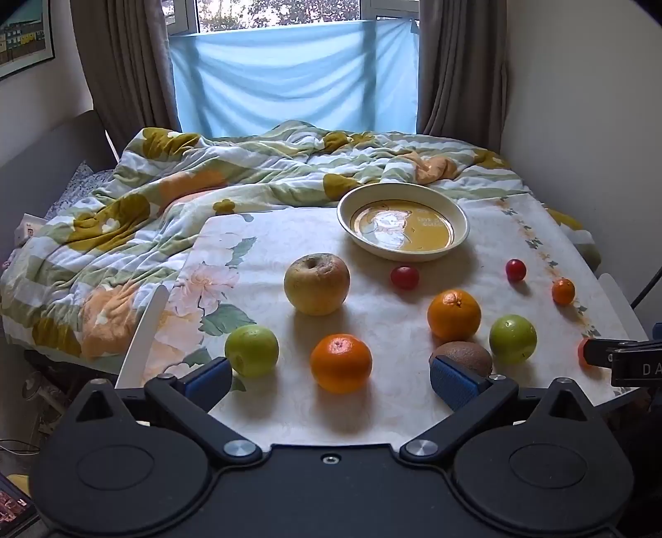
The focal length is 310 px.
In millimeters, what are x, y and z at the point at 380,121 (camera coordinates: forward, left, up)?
(1473, -266, 899)

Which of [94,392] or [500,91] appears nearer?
[94,392]

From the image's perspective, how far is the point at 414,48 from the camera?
1.18 m

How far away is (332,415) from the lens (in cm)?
26.3

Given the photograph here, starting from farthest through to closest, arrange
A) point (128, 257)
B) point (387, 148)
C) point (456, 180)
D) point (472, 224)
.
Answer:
point (387, 148), point (456, 180), point (128, 257), point (472, 224)

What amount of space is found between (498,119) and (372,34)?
752 millimetres

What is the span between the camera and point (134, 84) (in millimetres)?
1010

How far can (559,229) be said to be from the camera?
1.438 ft

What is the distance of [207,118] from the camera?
4.551 feet

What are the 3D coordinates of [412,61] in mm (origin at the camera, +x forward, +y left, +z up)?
(1231, -421, 1173)

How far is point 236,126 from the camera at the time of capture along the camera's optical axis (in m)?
1.43

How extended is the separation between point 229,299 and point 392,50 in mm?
1525

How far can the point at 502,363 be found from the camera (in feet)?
0.94

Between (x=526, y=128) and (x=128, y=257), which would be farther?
(x=526, y=128)

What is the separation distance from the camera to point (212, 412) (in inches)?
10.36

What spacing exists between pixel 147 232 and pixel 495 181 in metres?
1.17

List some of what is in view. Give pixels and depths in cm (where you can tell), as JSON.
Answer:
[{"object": "kiwi", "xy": [465, 357]}, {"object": "small green apple", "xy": [251, 349], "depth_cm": 26.7}, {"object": "floral tablecloth", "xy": [384, 406], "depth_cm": 26.6}, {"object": "rumpled floral duvet", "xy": [207, 174], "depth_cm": 89.6}, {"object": "yellow apple", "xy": [317, 284], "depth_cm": 30.6}, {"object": "empty cream bowl", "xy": [404, 222], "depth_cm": 45.8}]

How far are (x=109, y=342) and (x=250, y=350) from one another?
545 mm
